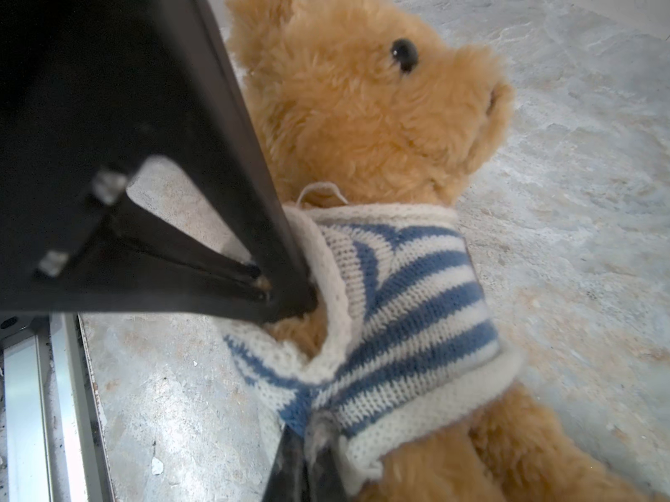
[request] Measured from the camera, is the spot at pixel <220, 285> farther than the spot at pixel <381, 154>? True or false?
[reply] False
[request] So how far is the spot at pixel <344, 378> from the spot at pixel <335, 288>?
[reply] About 2.6 cm
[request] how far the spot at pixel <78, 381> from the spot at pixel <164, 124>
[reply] About 21.0 cm
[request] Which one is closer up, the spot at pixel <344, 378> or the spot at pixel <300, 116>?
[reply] The spot at pixel <344, 378>
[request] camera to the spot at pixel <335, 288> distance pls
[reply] About 8.0 cm
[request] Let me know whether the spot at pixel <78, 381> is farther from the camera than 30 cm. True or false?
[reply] False
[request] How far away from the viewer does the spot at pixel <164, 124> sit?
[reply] About 4.0 cm
